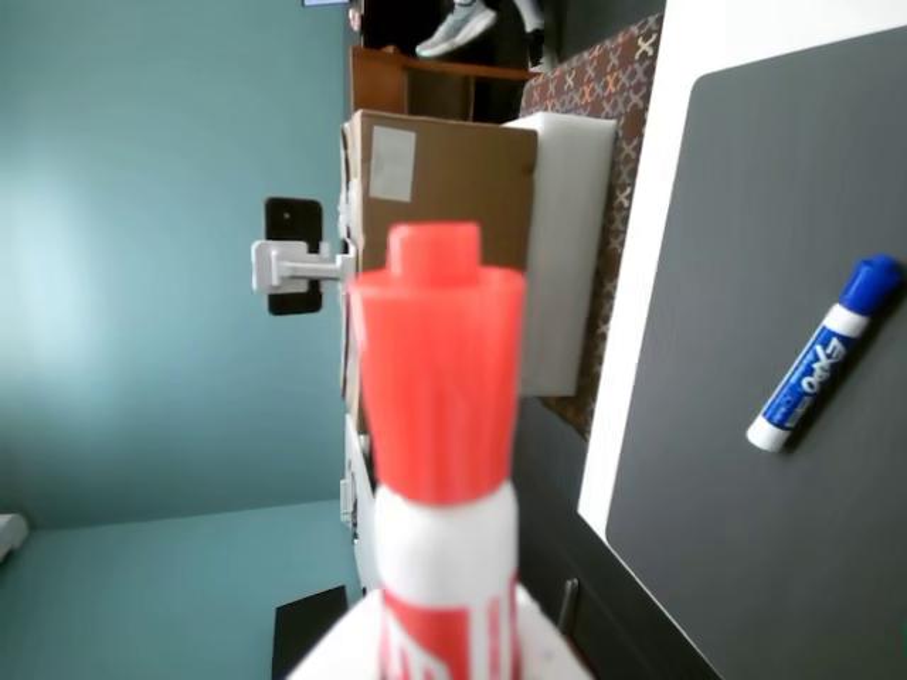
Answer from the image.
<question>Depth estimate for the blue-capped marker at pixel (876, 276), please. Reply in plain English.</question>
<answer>Close to 22.7 cm.</answer>
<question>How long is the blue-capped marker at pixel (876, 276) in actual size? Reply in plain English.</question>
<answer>Somewhere around 11.9 cm.</answer>
